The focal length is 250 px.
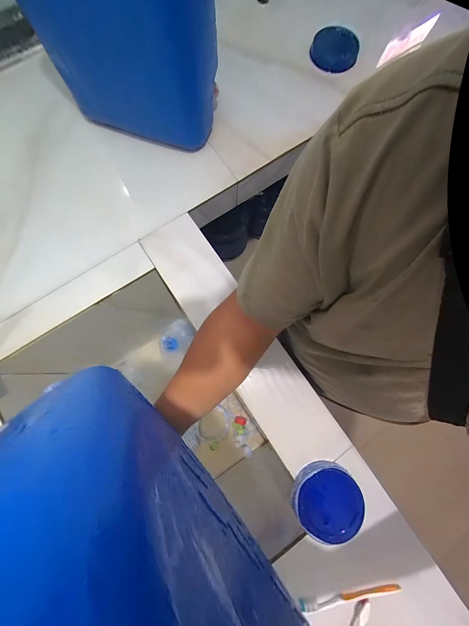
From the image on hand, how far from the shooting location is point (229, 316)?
1.146 ft

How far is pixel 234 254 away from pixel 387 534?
4.085 ft

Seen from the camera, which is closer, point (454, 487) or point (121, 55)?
point (121, 55)

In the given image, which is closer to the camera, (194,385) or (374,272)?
(374,272)

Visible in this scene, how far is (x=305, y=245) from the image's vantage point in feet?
0.759

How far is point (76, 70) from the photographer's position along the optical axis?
1.538ft

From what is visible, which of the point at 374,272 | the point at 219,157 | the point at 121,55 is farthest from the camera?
the point at 219,157

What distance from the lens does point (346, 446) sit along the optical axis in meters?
0.484

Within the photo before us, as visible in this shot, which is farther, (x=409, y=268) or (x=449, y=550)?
(x=449, y=550)

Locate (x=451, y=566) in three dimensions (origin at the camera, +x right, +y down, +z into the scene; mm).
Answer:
(962, 1121, 1122)

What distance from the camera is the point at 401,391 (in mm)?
316

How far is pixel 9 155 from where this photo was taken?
2.158ft

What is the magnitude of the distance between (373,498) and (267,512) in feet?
0.749

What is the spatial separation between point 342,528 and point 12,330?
728 mm

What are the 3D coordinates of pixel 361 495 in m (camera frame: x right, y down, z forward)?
(0.222, 0.319, 0.443)

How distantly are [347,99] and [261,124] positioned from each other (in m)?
0.650

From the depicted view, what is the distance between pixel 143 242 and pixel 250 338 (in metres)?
0.356

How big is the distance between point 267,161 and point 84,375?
1.925 feet

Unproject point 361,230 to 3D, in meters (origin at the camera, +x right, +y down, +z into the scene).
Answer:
(0.098, -0.064, 0.196)

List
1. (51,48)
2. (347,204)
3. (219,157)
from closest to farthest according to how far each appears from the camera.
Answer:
(347,204), (51,48), (219,157)

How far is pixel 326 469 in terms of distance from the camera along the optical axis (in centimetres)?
45.4

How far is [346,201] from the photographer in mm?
187

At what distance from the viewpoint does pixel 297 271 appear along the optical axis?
0.257m
